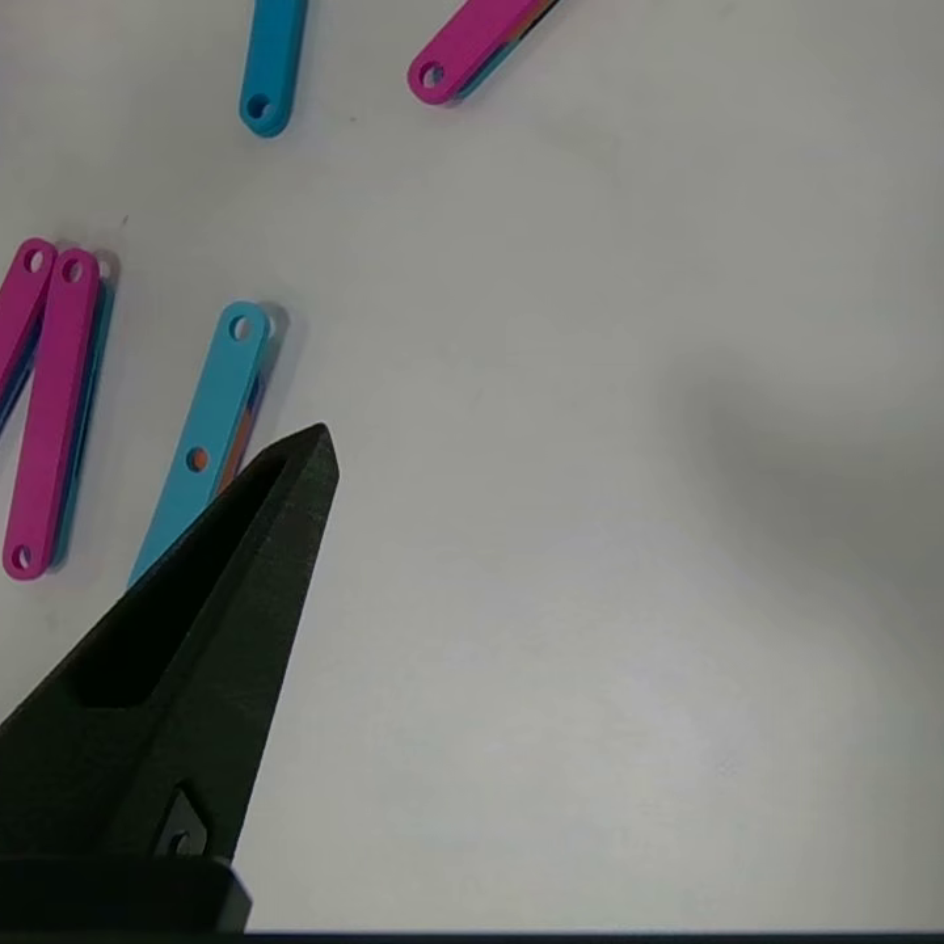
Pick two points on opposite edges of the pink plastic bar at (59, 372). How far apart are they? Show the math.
True size ≈ 12.9 cm
Endpoints: (24, 580), (81, 249)
Size in pixels = √((81 - 24)² + (580 - 249)²) = 336 px
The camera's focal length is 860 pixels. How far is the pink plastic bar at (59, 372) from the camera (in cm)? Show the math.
Depth = focal length × true size / size in pixels = 860 × 12.9 / 336 = 33.0 cm
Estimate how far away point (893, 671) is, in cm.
25.2
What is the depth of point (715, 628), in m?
0.266
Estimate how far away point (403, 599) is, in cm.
29.3
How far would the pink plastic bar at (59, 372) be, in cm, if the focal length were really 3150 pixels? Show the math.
Depth = focal length × true size / size in pixels = 3150 × 12.9 / 336 = 120.9 cm
